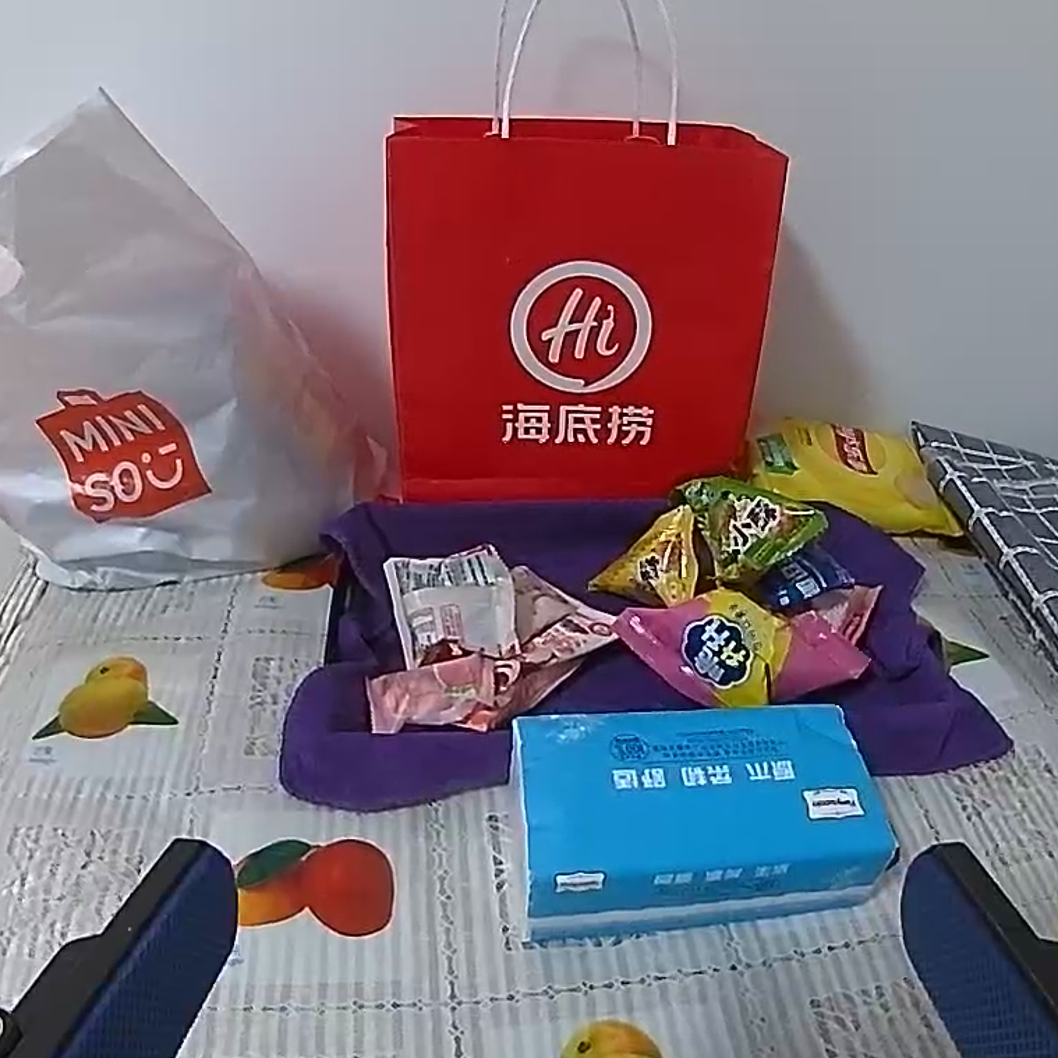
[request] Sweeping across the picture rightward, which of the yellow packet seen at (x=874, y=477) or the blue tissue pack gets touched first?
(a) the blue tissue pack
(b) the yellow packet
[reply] a
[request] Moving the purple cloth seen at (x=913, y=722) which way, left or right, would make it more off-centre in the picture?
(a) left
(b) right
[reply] b
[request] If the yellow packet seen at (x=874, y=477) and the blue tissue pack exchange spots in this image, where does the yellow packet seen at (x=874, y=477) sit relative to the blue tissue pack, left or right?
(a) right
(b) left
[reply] b
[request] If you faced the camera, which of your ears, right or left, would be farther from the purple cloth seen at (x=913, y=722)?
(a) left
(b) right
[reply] b
